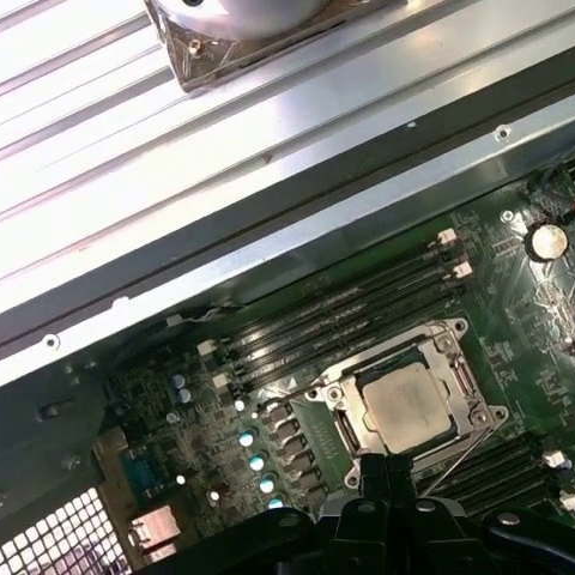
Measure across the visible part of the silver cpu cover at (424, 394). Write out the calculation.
Real size ≈ 8.3 cm
Edges: (340, 435), (471, 373)
Size in the image = √((471 − 340)² + (435 − 373)²) = 145 px
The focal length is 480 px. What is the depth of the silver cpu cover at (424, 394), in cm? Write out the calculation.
Depth = focal length × real size ÷ size in the image = 480 × 8.3 ÷ 145 = 27.5 cm
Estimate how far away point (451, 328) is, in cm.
27.4
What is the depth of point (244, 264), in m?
0.131
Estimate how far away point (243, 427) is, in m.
0.279
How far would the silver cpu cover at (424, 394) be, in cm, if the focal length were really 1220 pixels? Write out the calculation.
Depth = focal length × real size ÷ size in the image = 1220 × 8.3 ÷ 145 = 69.8 cm
